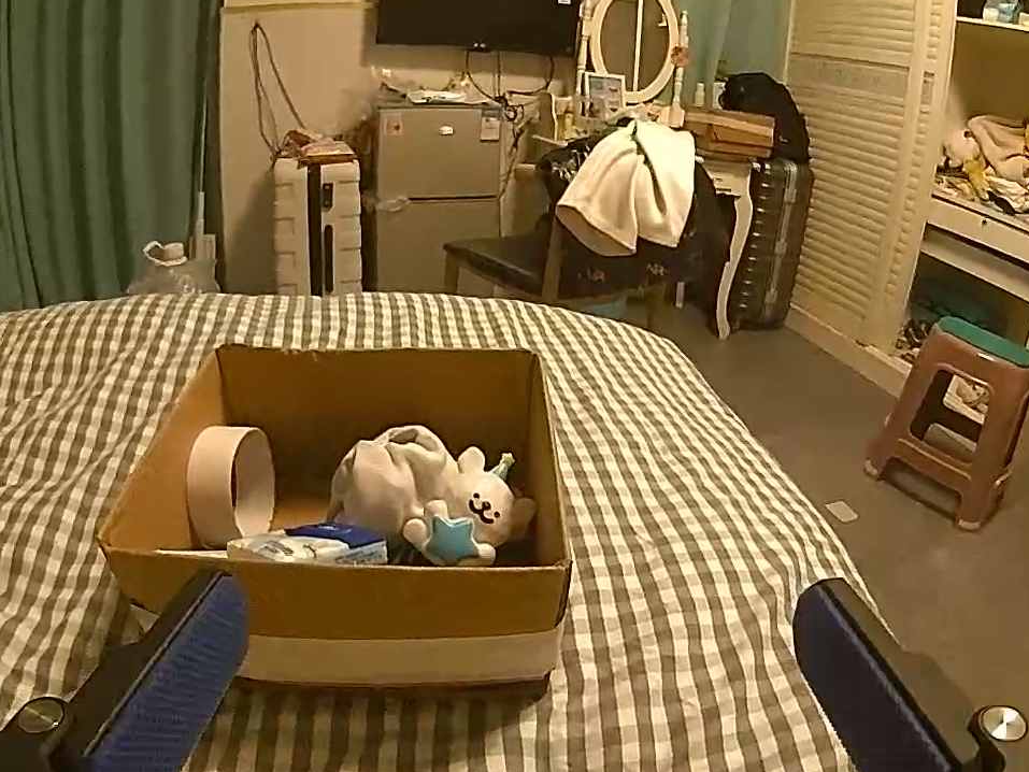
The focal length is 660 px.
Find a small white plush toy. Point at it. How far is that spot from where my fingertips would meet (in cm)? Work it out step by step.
Where the fingertips would meet: at (517, 569), depth ≈ 12.9 cm
Small white plush toy: at (461, 526), depth ≈ 33.7 cm
Ahead = object depth - fingertip depth = 33.7 - 12.9 = 20.8 cm
Right of the fingertips ≈ -2.7 cm
Down from the fingertips ≈ 3.5 cm
Distance = sqrt(ahead^2 + right^2 + down^2) = sqrt(20.8^2 + (-2.7)^2 + 3.5^2) = 21.3 cm
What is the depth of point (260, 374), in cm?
41.6
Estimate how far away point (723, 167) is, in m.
2.062
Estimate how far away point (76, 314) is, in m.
0.640
